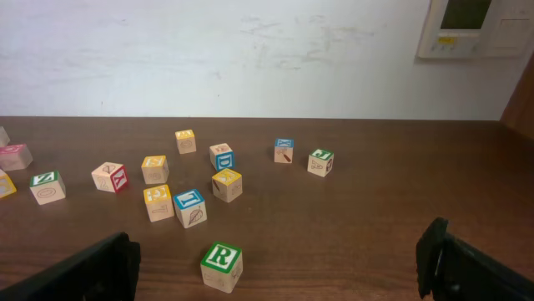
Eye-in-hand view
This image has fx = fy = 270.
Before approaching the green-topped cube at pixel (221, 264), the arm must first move 1.6 inches to the left and 5.1 inches down.
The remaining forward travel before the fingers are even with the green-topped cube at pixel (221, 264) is 4.4 inches.
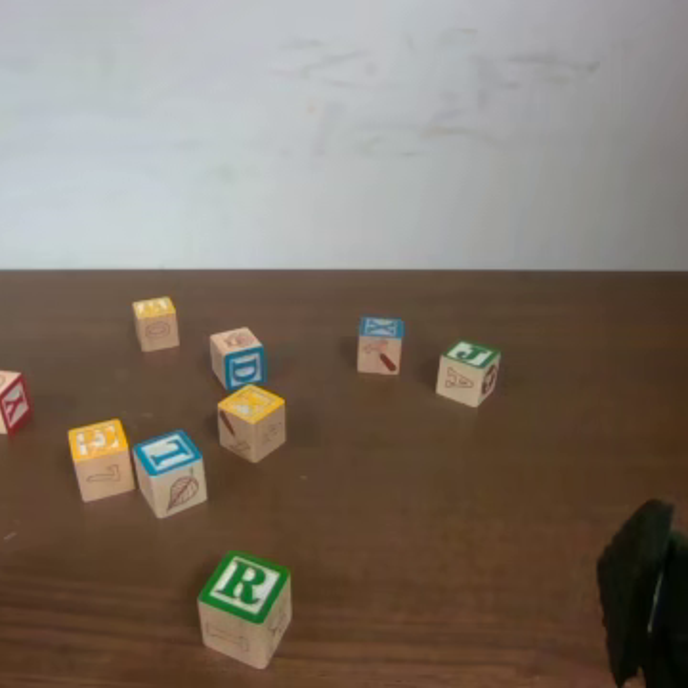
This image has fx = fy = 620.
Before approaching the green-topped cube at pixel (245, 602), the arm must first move 0.2 inches to the left and 5.1 inches down.
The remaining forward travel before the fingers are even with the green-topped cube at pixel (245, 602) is 4.5 inches.
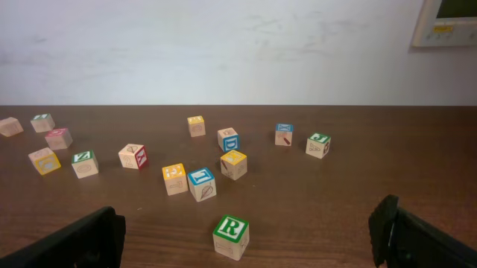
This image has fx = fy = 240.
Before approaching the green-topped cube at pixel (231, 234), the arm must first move 0.2 inches to the left and 5.1 inches down.
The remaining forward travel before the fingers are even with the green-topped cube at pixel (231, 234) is 4.5 inches.
